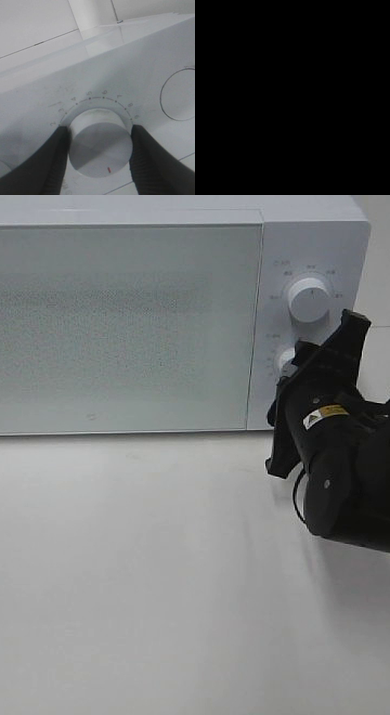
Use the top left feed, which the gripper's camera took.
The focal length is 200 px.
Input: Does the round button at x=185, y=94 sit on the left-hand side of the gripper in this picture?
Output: no
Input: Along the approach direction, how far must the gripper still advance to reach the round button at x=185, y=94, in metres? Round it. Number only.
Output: 0.02
